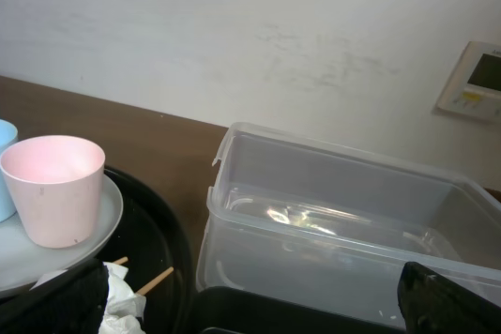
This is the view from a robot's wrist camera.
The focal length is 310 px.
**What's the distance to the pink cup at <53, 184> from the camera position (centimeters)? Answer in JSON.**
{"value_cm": 23.5}

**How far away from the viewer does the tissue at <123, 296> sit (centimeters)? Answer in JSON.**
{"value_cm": 20.9}

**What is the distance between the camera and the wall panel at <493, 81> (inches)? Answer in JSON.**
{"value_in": 21.6}

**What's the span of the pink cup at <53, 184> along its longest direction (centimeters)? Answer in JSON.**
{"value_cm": 10.4}

